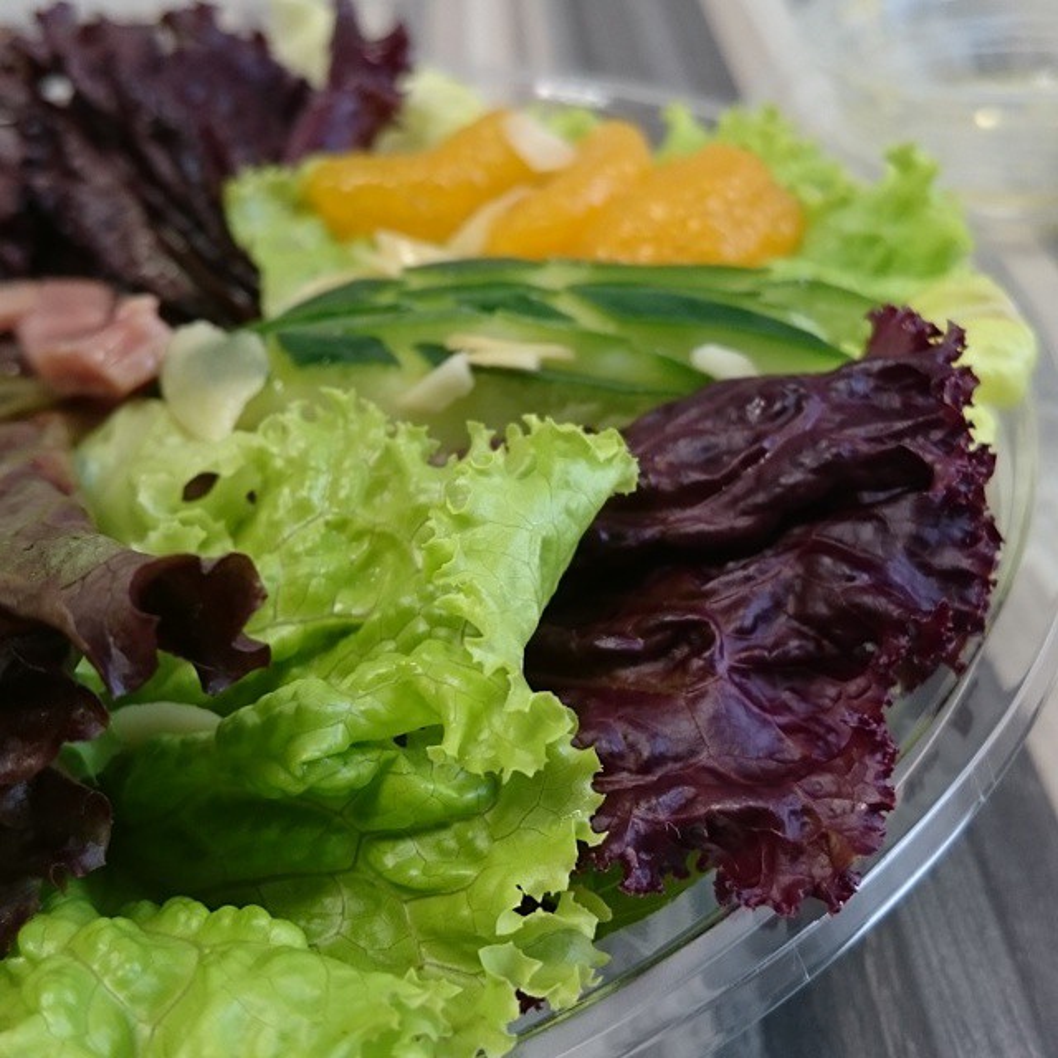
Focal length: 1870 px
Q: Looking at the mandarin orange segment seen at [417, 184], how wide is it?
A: 1.6 cm.
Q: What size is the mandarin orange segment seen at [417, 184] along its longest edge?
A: 3.9 cm.
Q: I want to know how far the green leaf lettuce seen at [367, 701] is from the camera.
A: 21.4 cm.
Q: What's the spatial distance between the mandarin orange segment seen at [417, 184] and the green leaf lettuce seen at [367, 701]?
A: 14.7 cm.
